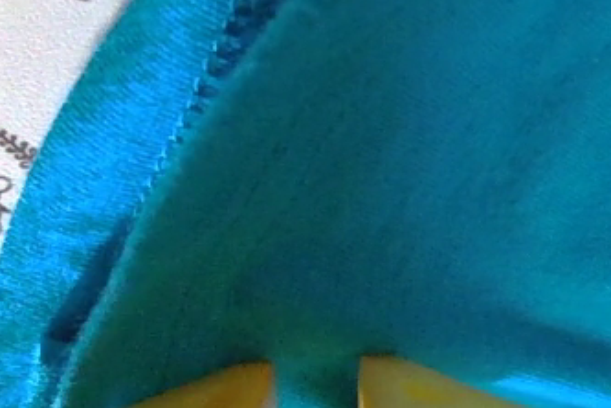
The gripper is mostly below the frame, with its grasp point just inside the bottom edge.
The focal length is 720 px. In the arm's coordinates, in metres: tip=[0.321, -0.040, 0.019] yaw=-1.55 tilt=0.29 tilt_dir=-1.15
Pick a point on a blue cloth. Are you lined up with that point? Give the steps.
Blue cloth: pixel (544, 146)
Where the gripper would land: (317, 395)
Error right in the picture ~ 0.028 m
Error up in the picture ~ 0.032 m
Picture right, in the arm's axes = (cos(yaw), sin(yaw)) = (cos(-1.55), sin(-1.55)) = (0.021, -1.000)
Picture up, in the arm's axes = (-sin(yaw), cos(yaw)) = (1.000, 0.021)
Move = error right * picture right + error up * picture up = 0.028 * (0.021, -1.000) + 0.032 * (1.000, 0.021) = (0.033, -0.027) m
Goal = tip + move = (0.321, -0.040) + (0.033, -0.027) = (0.354, -0.067) m
Length of the move = sqrt(0.033**2 + (-0.027)**2) = 0.043 m
Lined up (within 0.02 m)? 0.043 >= 0.02, so no
